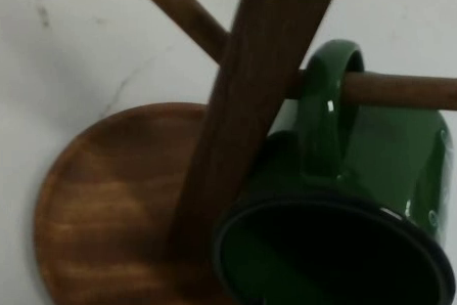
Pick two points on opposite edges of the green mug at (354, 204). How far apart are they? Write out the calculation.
True size ≈ 7.6 cm
Opposite edges: (261, 152), (445, 255)
Apparent size = √((445 - 261)² + (255 - 152)²) = 211 px
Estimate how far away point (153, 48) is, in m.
0.362
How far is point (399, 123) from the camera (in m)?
0.225
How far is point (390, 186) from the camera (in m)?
0.204
